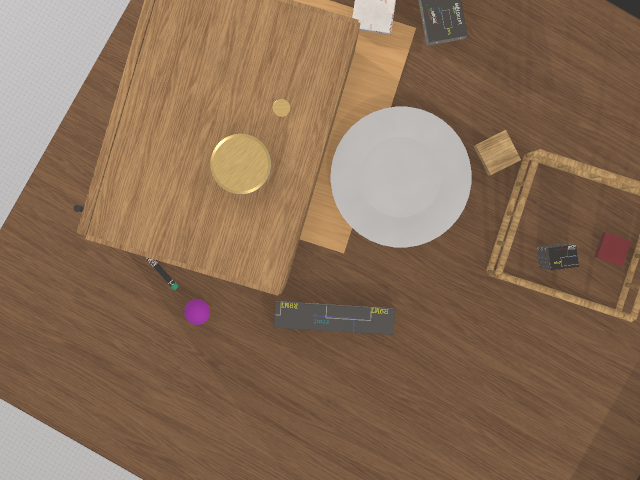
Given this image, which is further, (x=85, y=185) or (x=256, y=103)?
(x=85, y=185)

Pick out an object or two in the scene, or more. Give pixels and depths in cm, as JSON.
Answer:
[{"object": "ball", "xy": [197, 311], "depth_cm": 374.4}, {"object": "plate", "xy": [401, 177], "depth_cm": 377.9}]

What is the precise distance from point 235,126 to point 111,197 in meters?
0.202

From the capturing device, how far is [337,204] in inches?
148.29

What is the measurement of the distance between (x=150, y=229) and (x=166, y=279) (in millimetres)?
558

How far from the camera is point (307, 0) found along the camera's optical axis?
378.0cm

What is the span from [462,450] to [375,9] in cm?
74.5

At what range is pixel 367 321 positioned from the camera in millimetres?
3747

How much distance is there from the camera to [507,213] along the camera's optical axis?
3750 millimetres

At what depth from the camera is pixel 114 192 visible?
10.577ft

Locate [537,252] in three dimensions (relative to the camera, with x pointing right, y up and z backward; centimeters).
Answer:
(36.1, -2.1, -378.2)

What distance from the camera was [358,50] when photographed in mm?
3781

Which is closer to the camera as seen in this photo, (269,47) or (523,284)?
(269,47)

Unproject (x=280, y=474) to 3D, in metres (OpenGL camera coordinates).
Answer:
(-0.066, -0.390, -3.789)

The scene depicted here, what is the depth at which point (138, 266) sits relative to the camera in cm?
378.6

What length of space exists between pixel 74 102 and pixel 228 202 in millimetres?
649

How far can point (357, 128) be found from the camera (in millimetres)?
3767

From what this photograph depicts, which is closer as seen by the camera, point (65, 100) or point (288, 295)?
point (288, 295)
